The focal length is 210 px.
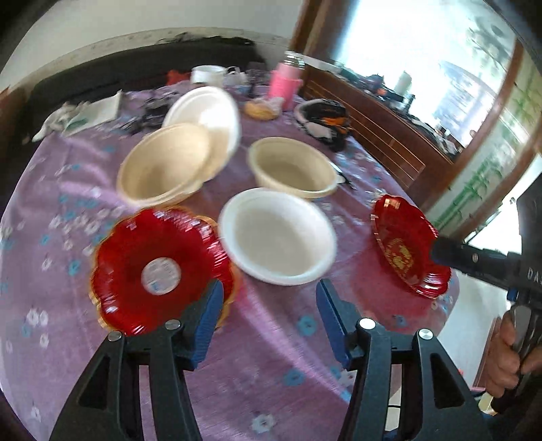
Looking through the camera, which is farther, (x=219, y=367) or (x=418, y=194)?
(x=418, y=194)

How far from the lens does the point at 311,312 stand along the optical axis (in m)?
0.223

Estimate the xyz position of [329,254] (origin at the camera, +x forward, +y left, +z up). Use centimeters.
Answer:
(22.4, -6.6, -2.9)

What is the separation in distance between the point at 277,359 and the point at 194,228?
0.546 ft

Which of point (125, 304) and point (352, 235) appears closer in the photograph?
point (125, 304)

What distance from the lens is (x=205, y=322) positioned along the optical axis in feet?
0.264

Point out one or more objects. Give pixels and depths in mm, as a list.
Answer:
- small red plate [159, 270]: 208 mm
- white bowl [206, 113]: 277 mm
- pink bottle [288, 80]: 464 mm
- cream bowl [163, 169]: 286 mm
- purple flowered cloth [271, 373]: 172 mm

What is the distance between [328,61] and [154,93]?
52.61 inches

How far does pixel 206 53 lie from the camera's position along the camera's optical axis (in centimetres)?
102.6

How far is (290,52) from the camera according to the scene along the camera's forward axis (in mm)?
414

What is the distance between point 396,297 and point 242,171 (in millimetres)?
320

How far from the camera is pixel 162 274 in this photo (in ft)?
0.677

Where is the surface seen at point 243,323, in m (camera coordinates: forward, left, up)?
(0.199, 0.028, -0.098)

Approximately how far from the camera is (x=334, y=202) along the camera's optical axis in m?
0.353

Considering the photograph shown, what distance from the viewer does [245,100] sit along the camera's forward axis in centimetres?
53.5

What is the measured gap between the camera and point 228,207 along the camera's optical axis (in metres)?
0.228

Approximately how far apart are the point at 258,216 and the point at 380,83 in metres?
1.207
